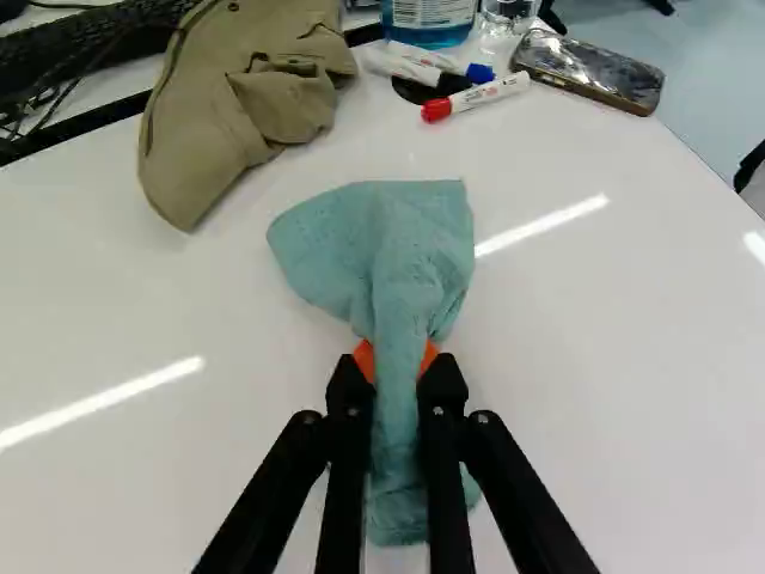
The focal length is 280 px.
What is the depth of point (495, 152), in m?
0.277
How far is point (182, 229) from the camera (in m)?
0.237
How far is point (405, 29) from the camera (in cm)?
31.5
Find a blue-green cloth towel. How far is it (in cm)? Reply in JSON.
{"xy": [404, 260], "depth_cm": 14.6}
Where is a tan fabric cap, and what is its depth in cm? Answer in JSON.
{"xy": [245, 89], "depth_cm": 25.1}
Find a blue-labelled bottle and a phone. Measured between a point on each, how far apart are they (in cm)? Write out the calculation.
Blue-labelled bottle: at (421, 23), depth ≈ 30.9 cm
Phone: at (588, 71), depth ≈ 30.4 cm
Offset in the image plane ≈ 19.1 cm
Depth offset = 30.9 − 30.4 = 0.5 cm
Distance = √(offset in the image plane² + depth offset²) = √(19.1² + 0.5²) = 19.1 cm
